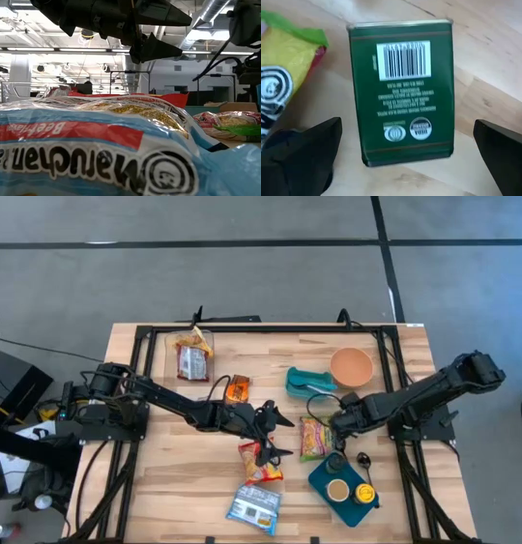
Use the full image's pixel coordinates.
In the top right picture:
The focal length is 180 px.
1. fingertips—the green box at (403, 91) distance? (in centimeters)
2.2 centimeters
